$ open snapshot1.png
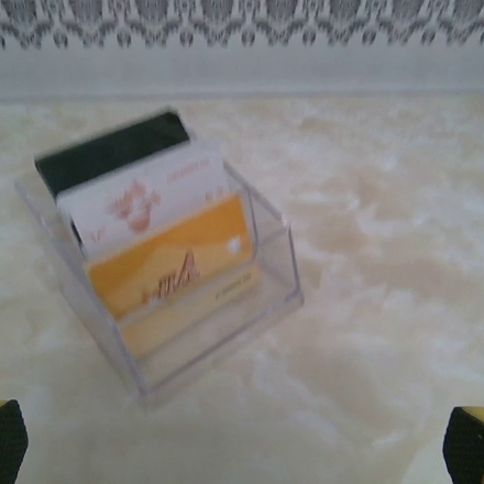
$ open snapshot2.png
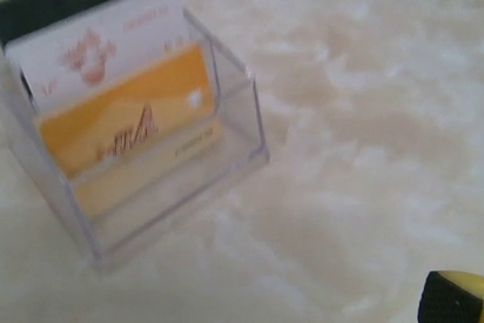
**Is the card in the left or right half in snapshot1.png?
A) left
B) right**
A

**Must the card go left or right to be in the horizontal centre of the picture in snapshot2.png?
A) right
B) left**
A

